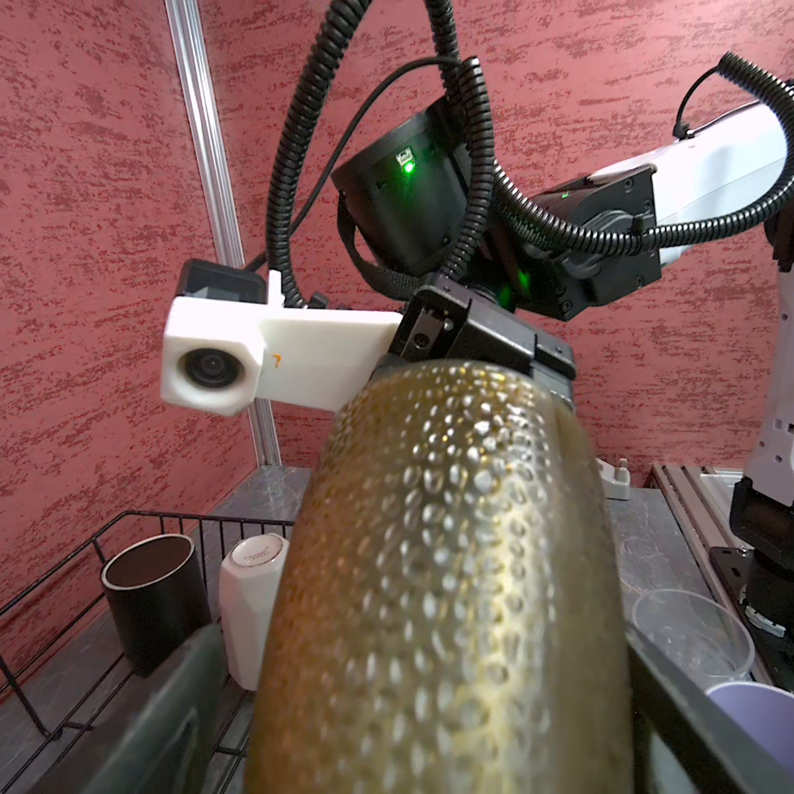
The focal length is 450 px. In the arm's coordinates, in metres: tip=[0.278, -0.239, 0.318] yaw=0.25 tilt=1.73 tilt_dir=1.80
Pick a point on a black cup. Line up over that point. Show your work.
Black cup: pixel (151, 577)
Where the gripper would land: (409, 652)
Error right in the picture ≈ -0.262 m
Error up in the picture ≈ 0.283 m
Picture right, in the arm's axes = (cos(yaw), sin(yaw)) = (cos(0.25), sin(0.25)) = (0.969, 0.247)
Picture up, in the arm's axes = (-sin(yaw), cos(yaw)) = (-0.247, 0.969)
Move = error right * picture right + error up * picture up = -0.262 * (0.969, 0.247) + 0.283 * (-0.247, 0.969) = (-0.324, 0.210) m
Target = tip + move = (0.278, -0.239) + (-0.324, 0.210) = (-0.046, -0.029) m
Length of the move = sqrt((-0.324)^2 + 0.210^2) = 0.386 m
Lined up before moving (within 0.02 m)? 0.386 >= 0.02, so no
